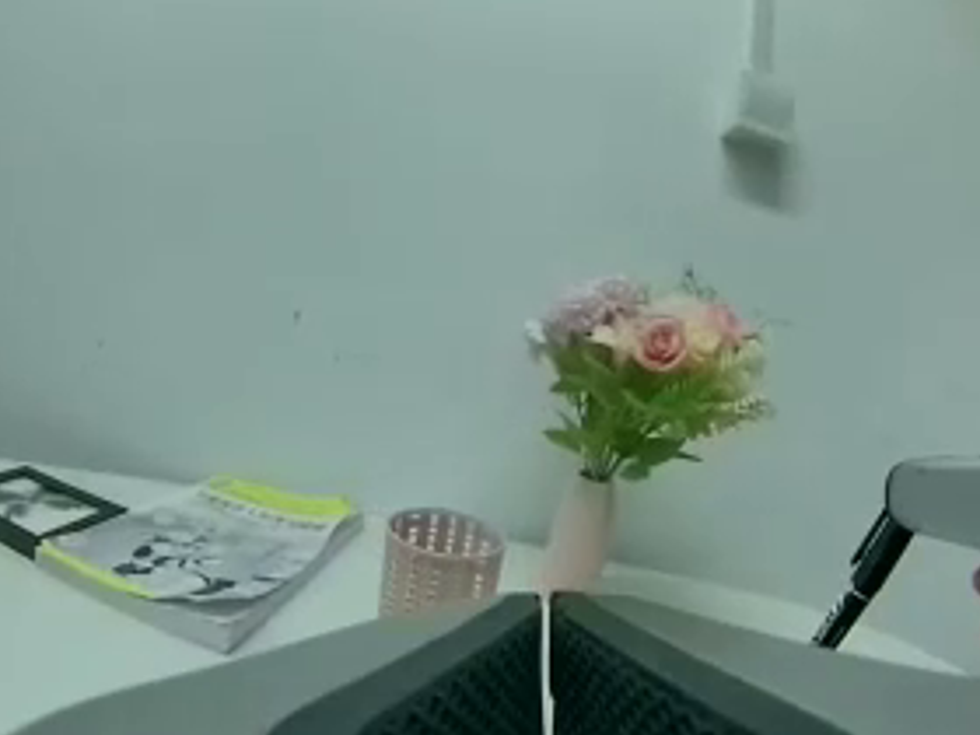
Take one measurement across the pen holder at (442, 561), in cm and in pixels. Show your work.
Actual size ~ 8.3 cm
Edge pixels: (383, 563), (502, 563)
Apparent size = 502 - 383 = 119 px
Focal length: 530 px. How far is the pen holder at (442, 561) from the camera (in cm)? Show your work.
Depth = focal length * actual size / apparent size = 530 * 8.3 / 119 = 37.0 cm
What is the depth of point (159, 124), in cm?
54.1
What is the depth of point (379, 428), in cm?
60.7
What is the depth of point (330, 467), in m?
0.598
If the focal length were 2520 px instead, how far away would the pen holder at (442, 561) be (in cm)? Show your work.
Depth = focal length * actual size / apparent size = 2520 * 8.3 / 119 = 175.8 cm
